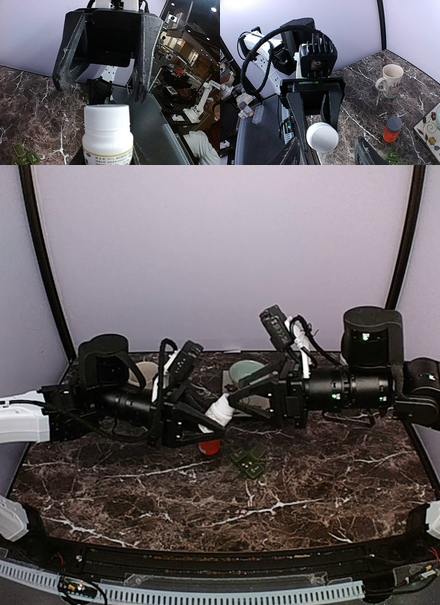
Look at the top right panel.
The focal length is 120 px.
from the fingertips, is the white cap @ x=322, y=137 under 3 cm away Yes
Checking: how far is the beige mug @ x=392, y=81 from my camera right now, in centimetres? 41.7
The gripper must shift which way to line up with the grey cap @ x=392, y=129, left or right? right
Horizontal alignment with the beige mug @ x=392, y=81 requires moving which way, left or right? right
